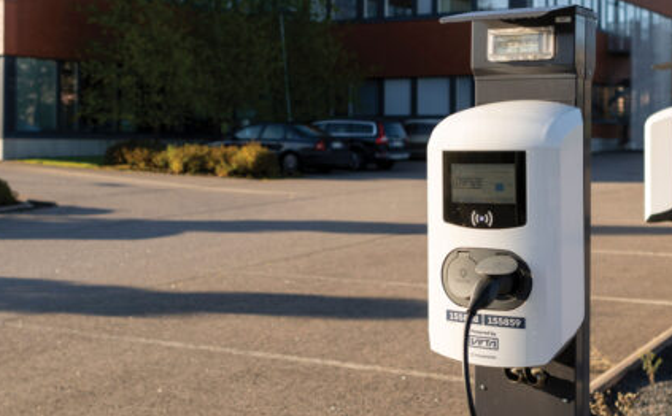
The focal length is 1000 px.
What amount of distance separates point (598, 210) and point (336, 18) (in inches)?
1068

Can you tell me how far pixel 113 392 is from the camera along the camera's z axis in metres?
5.79

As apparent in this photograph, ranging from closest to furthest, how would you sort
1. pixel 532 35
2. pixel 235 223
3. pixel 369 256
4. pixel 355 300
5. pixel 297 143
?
pixel 532 35 → pixel 355 300 → pixel 369 256 → pixel 235 223 → pixel 297 143

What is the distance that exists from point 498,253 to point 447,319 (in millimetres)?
221

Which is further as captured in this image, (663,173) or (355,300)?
(355,300)

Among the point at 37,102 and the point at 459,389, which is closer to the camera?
the point at 459,389

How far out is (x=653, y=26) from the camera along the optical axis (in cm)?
5092

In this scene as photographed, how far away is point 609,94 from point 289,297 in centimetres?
3948

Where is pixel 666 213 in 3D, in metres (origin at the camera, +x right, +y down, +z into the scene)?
(1.51, 0.02, 4.59)

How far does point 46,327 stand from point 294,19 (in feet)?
97.9

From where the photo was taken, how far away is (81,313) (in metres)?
8.16

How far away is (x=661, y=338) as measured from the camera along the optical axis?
21.9ft

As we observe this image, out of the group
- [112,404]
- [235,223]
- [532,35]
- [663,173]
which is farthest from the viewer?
[235,223]

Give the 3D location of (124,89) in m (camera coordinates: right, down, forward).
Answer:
(-6.81, -3.82, 32.09)

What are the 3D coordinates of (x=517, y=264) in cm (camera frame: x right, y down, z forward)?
(42, 13, 236)

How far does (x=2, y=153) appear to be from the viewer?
29669mm

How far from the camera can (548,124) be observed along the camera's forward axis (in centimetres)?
237

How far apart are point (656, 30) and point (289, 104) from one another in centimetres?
2438

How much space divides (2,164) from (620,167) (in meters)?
18.6

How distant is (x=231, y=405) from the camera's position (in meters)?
5.52

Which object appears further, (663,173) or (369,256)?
(369,256)

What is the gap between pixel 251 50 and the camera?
1316 inches

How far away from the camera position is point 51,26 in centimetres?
3112
